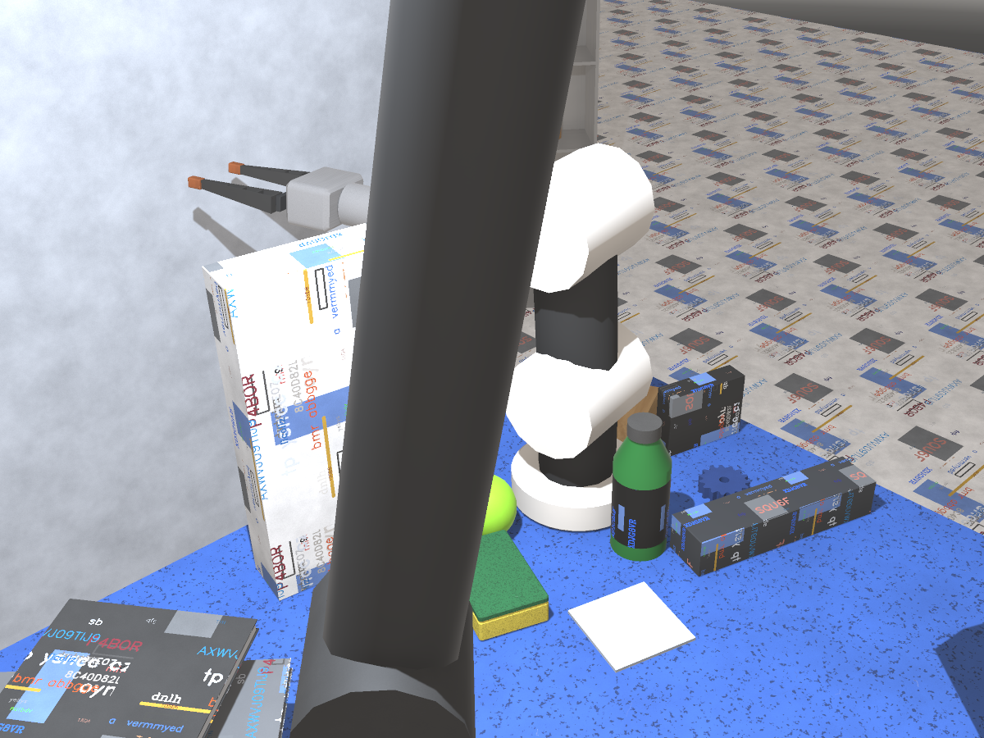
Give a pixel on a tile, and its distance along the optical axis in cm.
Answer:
(630, 626), 91.4 cm

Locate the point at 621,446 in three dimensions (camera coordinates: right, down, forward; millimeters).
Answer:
(114, 68, 957)

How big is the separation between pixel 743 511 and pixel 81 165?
0.77m

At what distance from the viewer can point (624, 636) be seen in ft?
2.97

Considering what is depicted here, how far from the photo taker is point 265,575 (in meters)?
0.97

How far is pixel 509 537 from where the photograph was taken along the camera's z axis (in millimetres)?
980

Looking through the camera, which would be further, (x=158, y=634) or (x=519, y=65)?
(x=158, y=634)

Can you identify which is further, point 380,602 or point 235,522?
point 235,522

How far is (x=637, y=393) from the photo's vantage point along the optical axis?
3.319ft

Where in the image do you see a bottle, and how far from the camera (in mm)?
(640, 490), 949 mm

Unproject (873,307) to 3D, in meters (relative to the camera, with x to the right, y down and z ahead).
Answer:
(1.039, -0.169, 2.966)

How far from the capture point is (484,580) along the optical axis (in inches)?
36.66

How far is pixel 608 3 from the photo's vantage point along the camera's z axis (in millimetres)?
6189

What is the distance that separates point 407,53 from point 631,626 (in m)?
0.62

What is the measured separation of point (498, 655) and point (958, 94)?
438.2 cm

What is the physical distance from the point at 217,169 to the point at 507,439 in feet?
1.55

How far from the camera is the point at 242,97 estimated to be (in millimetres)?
1268

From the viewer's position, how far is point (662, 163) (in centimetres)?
395.8
